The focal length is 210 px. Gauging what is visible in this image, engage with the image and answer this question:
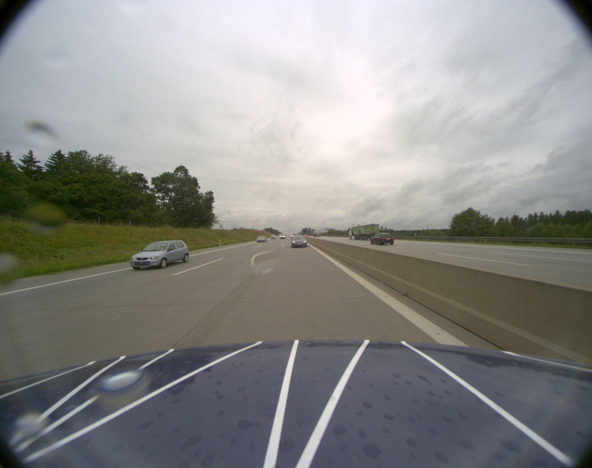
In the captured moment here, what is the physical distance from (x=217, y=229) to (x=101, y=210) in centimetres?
2643

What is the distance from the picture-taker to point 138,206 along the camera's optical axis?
3458 cm

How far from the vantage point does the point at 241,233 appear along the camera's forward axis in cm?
7596

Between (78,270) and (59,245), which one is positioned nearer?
(78,270)

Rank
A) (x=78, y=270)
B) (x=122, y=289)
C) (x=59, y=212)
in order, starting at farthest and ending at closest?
(x=59, y=212), (x=78, y=270), (x=122, y=289)

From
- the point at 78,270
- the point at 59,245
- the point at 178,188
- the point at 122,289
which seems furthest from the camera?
the point at 178,188

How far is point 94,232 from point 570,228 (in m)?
103

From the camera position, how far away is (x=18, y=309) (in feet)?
17.7

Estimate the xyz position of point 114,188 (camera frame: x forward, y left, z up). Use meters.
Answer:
(30.82, 27.03, 7.02)

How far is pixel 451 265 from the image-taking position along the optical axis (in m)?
10.8

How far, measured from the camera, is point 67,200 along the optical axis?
26196 millimetres

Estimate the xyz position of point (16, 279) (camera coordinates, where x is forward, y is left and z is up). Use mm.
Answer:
(9753, 13169, -2016)

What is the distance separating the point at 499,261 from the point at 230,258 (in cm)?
1653

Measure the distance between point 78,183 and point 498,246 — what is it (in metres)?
54.9

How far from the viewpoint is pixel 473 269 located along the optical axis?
380 inches

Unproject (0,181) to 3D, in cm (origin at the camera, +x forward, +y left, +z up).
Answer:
(1891, 2695, 500)

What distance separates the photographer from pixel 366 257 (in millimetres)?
7839

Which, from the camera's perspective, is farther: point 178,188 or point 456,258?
point 178,188

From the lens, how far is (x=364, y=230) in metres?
45.3

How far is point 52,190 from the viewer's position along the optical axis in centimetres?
2505

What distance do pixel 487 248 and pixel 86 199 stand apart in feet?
155

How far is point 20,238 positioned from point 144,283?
14740 mm

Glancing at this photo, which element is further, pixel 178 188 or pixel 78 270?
pixel 178 188
